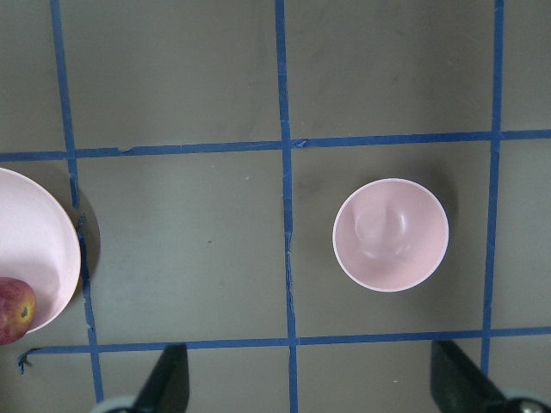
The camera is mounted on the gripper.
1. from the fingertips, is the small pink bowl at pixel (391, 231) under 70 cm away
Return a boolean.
true
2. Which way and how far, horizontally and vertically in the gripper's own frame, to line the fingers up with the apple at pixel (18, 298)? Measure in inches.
You'd move 11.4 in left and 2.6 in down.
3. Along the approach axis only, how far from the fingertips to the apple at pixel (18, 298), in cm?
25.3 cm ahead.
